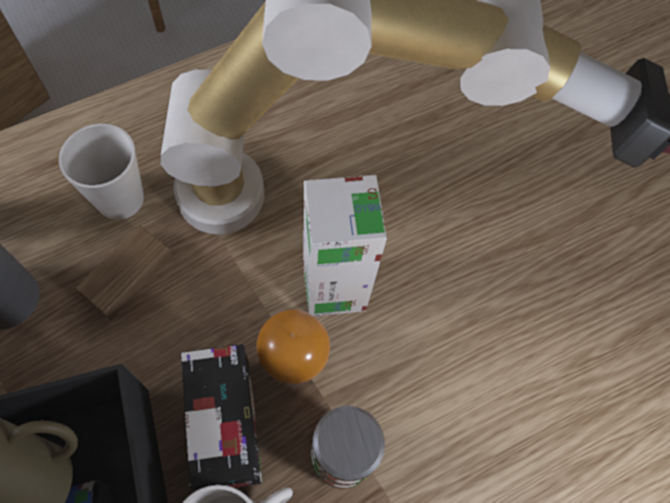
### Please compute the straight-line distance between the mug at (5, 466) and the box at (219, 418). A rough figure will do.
20 centimeters

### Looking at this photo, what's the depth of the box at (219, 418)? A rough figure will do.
63 centimeters

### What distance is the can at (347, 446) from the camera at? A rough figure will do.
58 centimeters

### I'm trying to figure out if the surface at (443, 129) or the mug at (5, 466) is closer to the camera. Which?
the mug at (5, 466)

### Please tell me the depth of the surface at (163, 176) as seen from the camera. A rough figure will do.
83 centimeters

